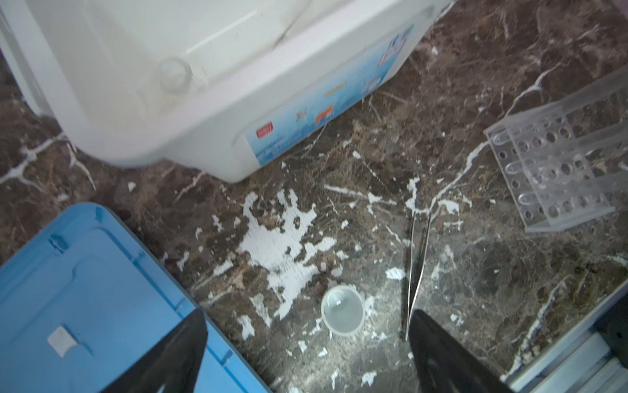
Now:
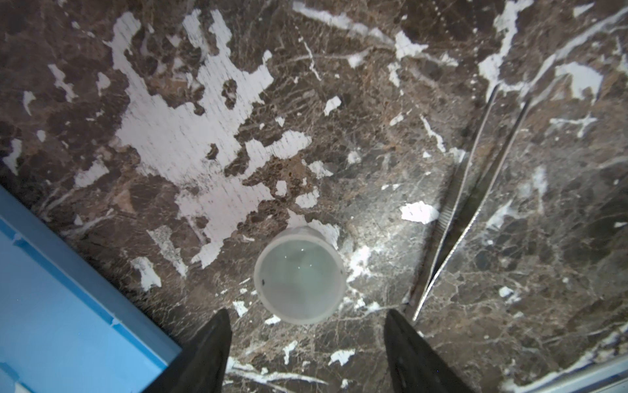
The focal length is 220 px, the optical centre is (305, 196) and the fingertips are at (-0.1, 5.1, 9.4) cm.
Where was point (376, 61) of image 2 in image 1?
[361, 204]
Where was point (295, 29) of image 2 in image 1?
[325, 194]
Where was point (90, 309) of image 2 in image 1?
[211, 354]
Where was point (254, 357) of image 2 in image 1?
[312, 386]
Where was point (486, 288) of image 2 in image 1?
[442, 316]
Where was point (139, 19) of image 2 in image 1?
[257, 194]
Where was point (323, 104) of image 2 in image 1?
[340, 224]
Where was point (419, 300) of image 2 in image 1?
[406, 326]
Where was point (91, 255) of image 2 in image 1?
[214, 318]
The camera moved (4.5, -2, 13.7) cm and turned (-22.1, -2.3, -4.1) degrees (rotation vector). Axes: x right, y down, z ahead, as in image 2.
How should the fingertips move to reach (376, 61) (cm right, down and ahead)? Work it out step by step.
Same point in image 1: (361, 204)
Lens distortion: small, but non-square pixels can throw off triangulation
Depth by eye ≈ 12.1 cm
Right of the camera ≈ 3.9 cm
Down from the camera ≈ -6.9 cm
From the fingertips = (right, down, depth) − fingertips = (3.9, -6.9, 12.1) − (-0.1, 5.1, 9.4) = (4.0, -12.0, 2.7) cm
Between the fingers? no
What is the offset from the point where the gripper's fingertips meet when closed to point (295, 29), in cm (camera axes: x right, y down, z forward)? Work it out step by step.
Same point in image 1: (325, 194)
Lens distortion: small, but non-square pixels can throw off triangulation
Depth by eye ≈ 11.9 cm
Right of the camera ≈ -0.6 cm
Down from the camera ≈ -8.4 cm
From the fingertips = (right, down, depth) − fingertips = (-0.6, -8.4, 11.9) − (-0.1, 5.1, 9.4) = (-0.5, -13.5, 2.5) cm
Between the fingers? no
